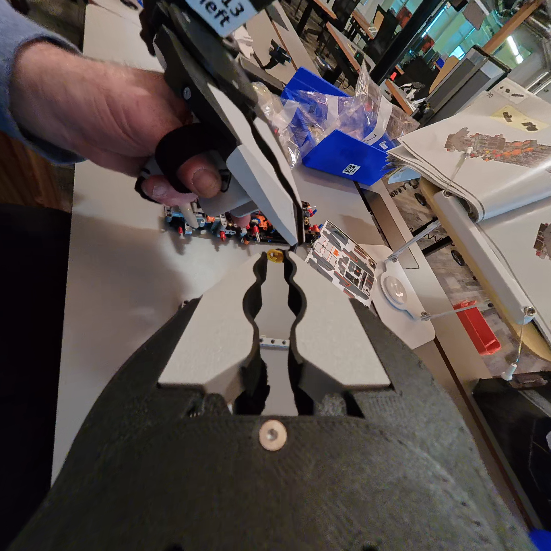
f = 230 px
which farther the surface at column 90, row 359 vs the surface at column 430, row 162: the surface at column 430, row 162
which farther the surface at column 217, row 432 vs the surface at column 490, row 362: the surface at column 490, row 362
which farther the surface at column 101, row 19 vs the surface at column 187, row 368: the surface at column 101, row 19
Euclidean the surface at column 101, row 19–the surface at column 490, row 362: 333.0 centimetres
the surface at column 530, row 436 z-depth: 39.7 centimetres
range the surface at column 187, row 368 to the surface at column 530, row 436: 62.0 centimetres
